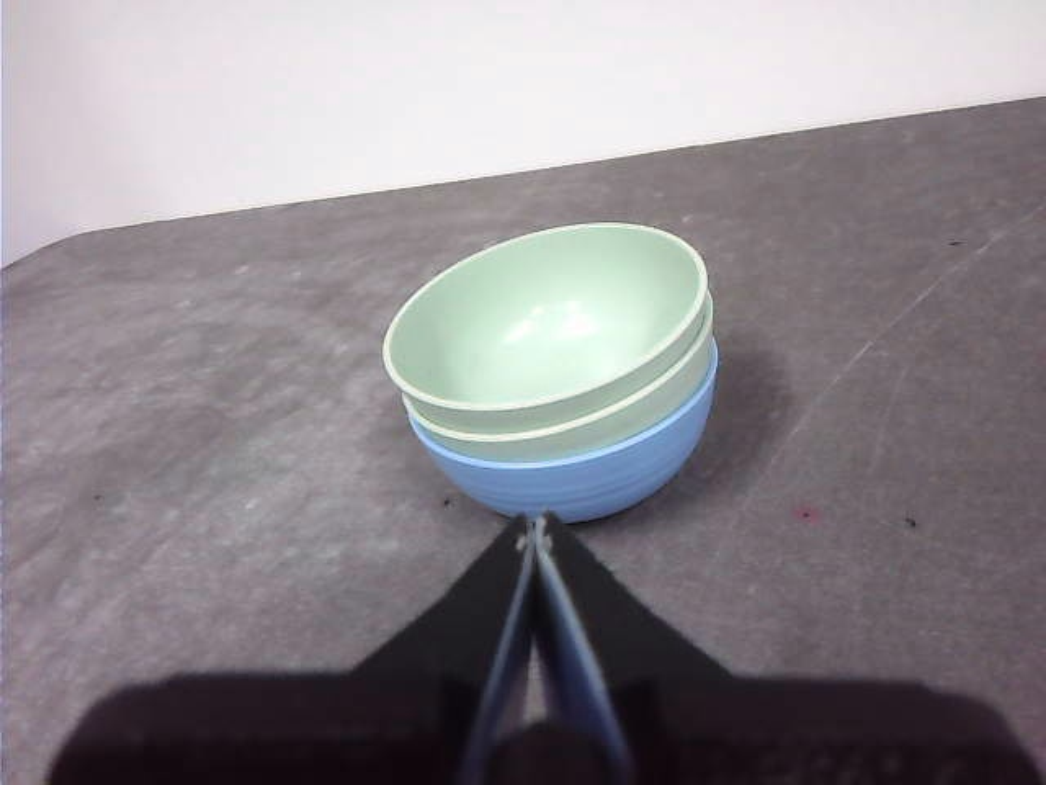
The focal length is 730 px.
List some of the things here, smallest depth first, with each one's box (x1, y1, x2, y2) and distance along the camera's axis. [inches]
1. light green bowl: [404, 294, 714, 463], 10.5 in
2. blue bowl: [410, 340, 717, 522], 10.9 in
3. light green bowl: [382, 224, 708, 435], 14.5 in

